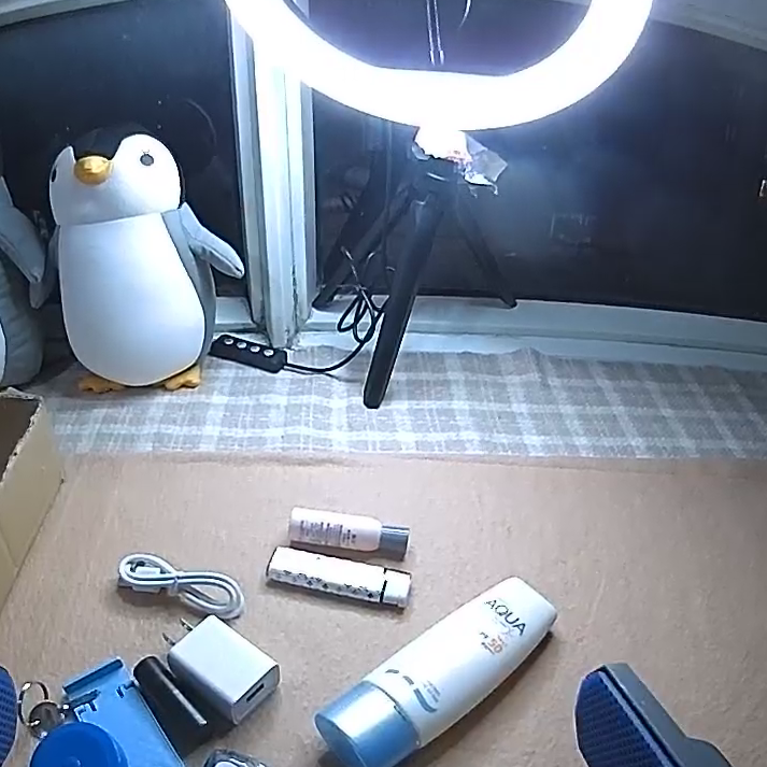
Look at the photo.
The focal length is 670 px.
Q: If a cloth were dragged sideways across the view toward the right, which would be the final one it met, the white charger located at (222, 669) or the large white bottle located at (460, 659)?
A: the large white bottle
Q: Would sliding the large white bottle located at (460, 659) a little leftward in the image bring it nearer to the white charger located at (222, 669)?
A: yes
